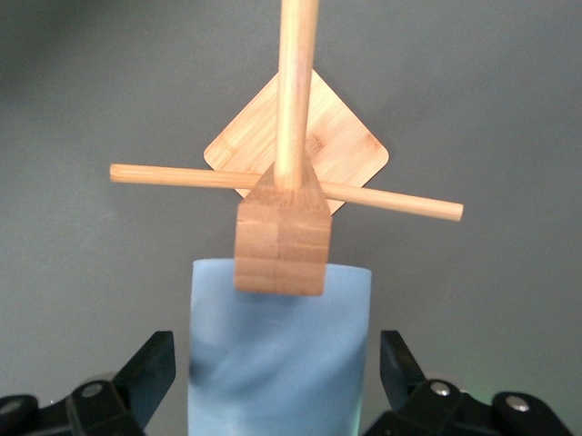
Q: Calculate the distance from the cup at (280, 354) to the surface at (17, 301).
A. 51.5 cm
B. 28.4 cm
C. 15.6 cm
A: A
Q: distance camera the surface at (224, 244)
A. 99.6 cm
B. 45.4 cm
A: B
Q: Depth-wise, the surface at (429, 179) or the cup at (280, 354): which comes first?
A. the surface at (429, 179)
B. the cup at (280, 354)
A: B
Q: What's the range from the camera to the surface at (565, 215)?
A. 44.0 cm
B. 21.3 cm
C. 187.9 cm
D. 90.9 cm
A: A
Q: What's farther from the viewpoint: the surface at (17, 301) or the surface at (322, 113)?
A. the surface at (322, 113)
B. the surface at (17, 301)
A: B
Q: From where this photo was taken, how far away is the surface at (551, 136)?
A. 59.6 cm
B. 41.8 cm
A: B
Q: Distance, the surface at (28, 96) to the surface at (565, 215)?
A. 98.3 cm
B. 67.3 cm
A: B
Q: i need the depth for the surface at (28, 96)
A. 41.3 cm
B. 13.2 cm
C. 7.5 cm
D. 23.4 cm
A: A
